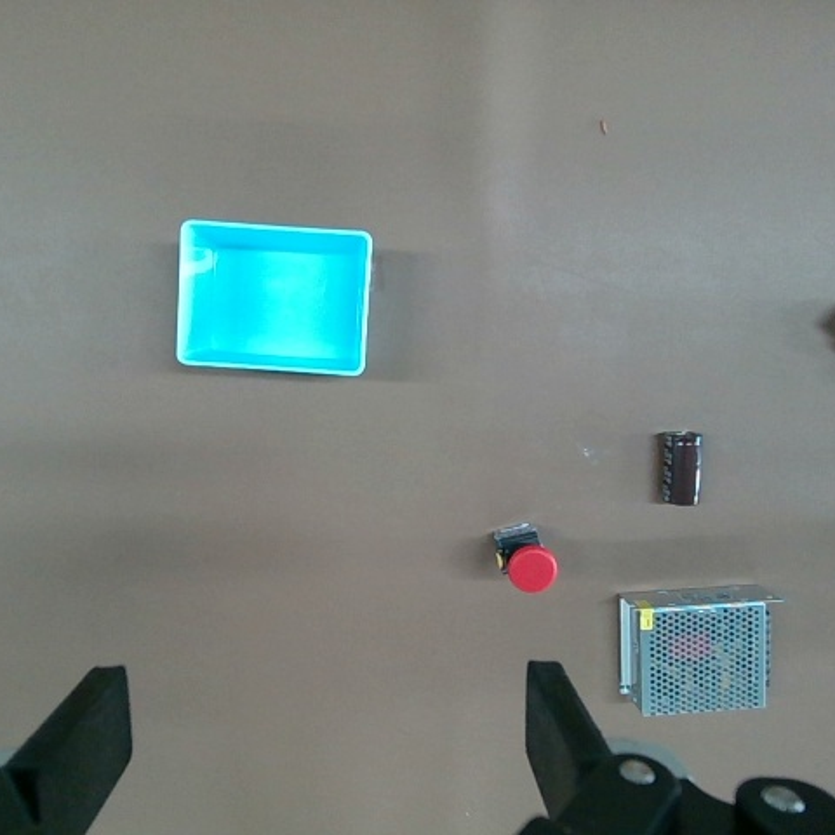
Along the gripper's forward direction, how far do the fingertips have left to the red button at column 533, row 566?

358 millimetres

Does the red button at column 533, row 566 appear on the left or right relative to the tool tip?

right

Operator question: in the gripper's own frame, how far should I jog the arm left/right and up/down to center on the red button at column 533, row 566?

134 millimetres to the right; 80 millimetres down

